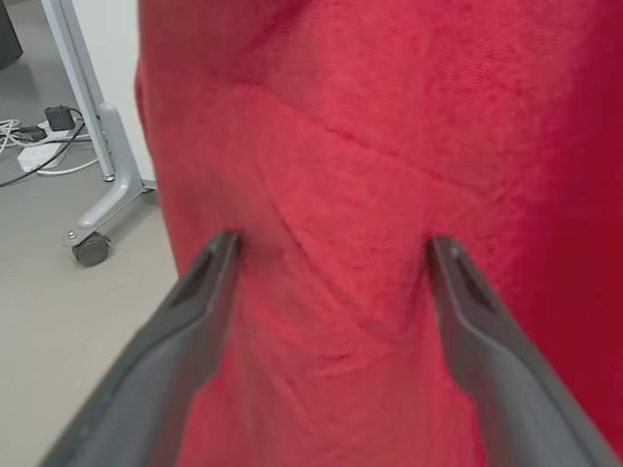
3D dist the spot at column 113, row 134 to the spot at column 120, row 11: 0.243 meters
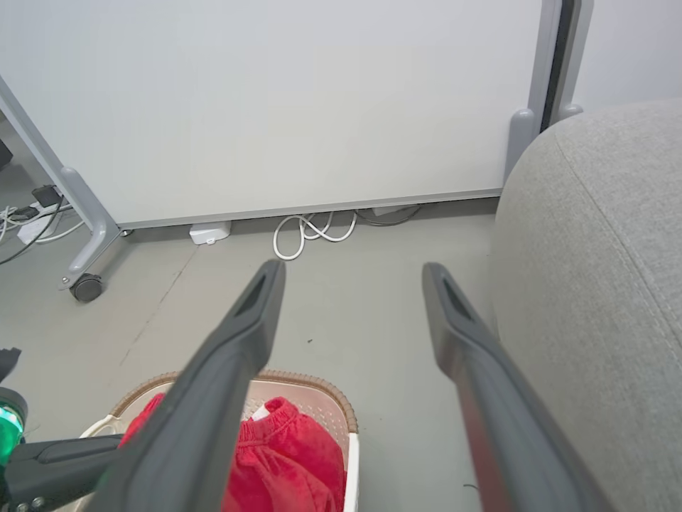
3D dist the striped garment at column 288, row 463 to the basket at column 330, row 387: 0.102 meters
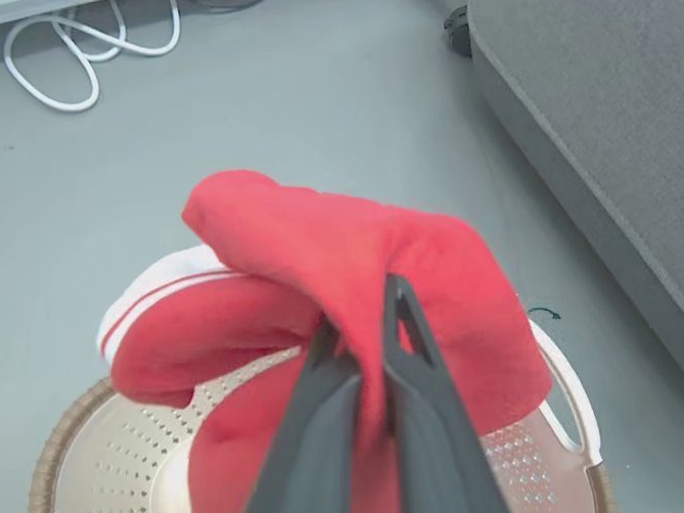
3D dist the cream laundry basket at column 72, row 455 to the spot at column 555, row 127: 0.432 meters
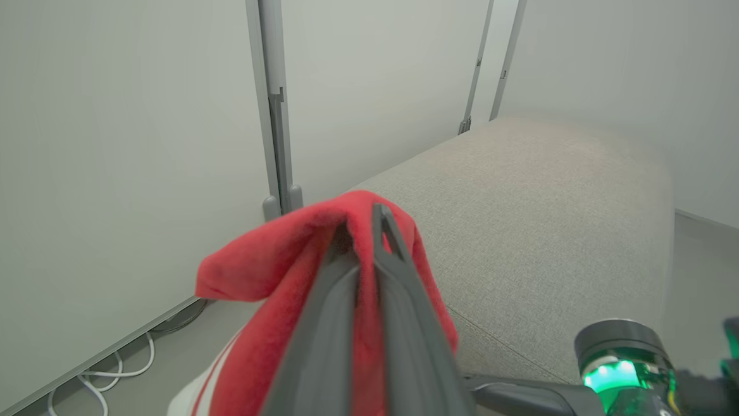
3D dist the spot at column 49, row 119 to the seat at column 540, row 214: 0.765 meters
